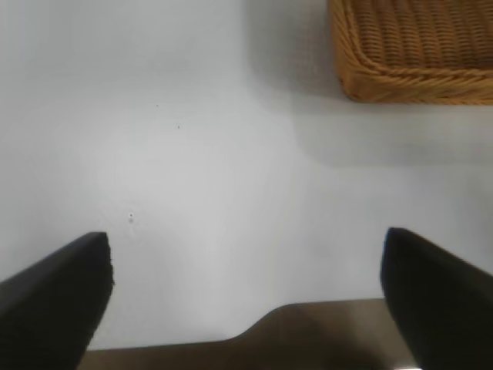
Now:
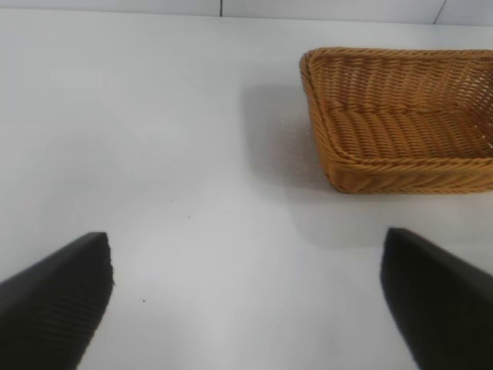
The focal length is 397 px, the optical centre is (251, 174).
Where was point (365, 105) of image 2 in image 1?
out of view
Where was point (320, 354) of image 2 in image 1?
[316, 277]
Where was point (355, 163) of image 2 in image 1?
[379, 74]
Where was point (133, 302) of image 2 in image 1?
[120, 219]
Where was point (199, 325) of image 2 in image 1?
[191, 245]
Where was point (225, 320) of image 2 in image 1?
[218, 240]
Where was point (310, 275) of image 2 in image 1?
[312, 195]
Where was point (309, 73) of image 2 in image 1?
out of view
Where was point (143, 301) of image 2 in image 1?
[130, 217]
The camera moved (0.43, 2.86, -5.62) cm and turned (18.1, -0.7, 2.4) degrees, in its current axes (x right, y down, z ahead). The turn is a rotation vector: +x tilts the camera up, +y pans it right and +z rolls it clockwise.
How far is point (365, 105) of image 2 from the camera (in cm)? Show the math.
Same point in image 1: out of view, so can't triangulate
Estimated depth ≈ 55.0 cm
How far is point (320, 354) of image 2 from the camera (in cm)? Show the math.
Same point in image 1: (316, 277)
Lens distortion: small
With the camera's turn undone = (316, 277) rotated by (-18.1, 0.7, -2.4) degrees = (339, 425)
Parallax in y = 425 − 354 = 71 px
Pixels from centre = 425 − 174 = 251 px
Depth = (focal length × move down − pixels from centre × move ahead) ÷ parallax = (397 × 2.86 − 251 × (-5.62)) ÷ 71 = (1135.42 − (-1410.62)) ÷ 71 = 2546.04 ÷ 71 = 35.9 cm
